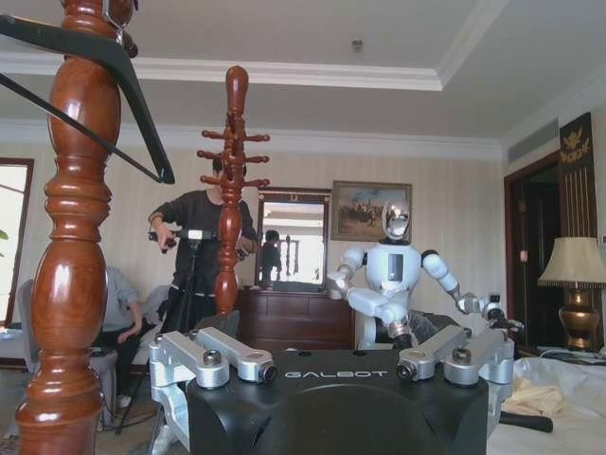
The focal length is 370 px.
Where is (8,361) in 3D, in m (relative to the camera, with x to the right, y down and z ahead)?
(-2.346, 1.015, 2.913)

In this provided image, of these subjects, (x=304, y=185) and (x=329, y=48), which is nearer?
(x=329, y=48)

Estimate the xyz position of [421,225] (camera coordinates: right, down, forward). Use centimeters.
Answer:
(118.7, -7.8, 381.0)

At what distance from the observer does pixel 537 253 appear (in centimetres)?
360.9

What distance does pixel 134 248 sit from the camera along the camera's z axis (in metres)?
3.735

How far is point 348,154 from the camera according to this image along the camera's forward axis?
153.44 inches

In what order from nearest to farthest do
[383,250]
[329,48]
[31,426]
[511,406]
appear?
[31,426] < [511,406] < [383,250] < [329,48]

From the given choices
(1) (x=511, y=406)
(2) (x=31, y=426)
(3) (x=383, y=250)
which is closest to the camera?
(2) (x=31, y=426)

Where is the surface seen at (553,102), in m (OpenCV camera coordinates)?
(2.047, -1.073, 3.059)

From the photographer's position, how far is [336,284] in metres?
1.793

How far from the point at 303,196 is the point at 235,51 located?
151.1cm

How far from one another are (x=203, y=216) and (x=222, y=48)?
1.359 meters

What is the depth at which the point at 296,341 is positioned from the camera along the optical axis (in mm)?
3221

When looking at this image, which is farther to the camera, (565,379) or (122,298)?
(122,298)

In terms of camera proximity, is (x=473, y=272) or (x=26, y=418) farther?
(x=473, y=272)

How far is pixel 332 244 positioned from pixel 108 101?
333.9 cm

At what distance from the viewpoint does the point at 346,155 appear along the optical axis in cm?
389.5

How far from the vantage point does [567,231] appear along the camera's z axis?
2.856m

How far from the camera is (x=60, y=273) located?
17.13 inches

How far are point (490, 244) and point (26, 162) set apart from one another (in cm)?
489.0

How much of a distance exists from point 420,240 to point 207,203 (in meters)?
2.356

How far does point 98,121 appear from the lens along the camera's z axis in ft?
1.532

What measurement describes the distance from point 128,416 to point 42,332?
257.9cm
